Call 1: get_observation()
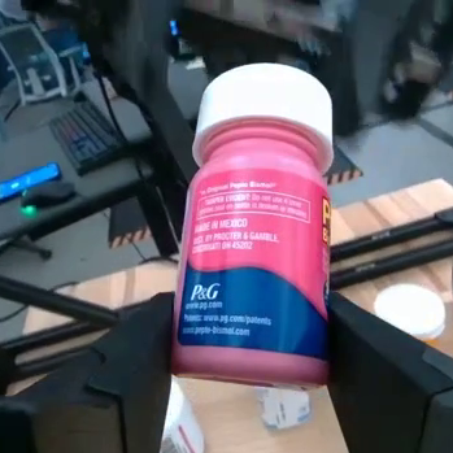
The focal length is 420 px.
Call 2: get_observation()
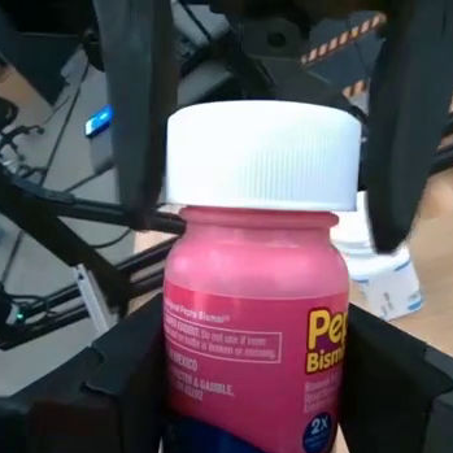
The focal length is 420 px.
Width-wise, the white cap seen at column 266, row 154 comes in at 2 centimeters.
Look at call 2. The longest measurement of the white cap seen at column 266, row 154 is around 4 centimeters.
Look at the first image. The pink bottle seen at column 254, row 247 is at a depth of 9 centimeters.
